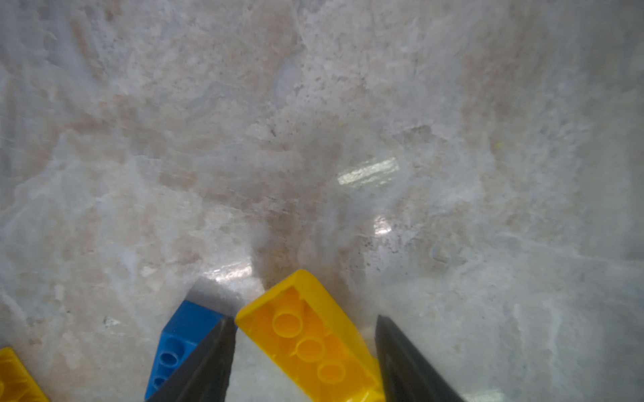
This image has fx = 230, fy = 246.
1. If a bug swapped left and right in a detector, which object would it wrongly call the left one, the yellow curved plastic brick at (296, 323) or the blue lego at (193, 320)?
the yellow curved plastic brick
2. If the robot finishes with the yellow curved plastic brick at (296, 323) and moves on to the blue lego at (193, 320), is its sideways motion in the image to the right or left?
left
